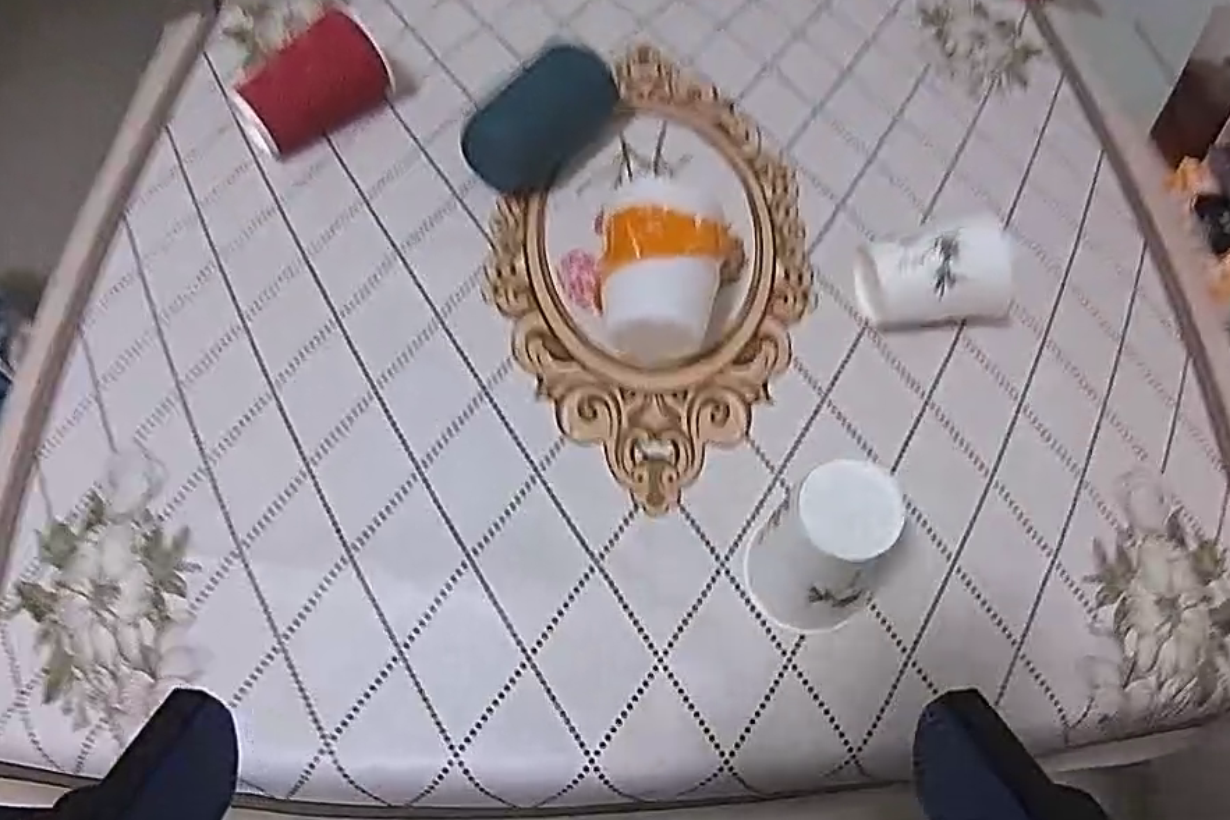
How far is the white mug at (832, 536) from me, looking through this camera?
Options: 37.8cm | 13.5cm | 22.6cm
37.8cm
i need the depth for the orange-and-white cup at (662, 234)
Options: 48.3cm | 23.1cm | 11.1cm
48.3cm
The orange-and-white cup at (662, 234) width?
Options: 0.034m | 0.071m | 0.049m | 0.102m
0.071m
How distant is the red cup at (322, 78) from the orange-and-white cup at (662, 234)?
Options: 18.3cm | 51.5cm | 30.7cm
30.7cm
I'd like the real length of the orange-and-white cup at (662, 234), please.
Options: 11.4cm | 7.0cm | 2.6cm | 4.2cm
11.4cm
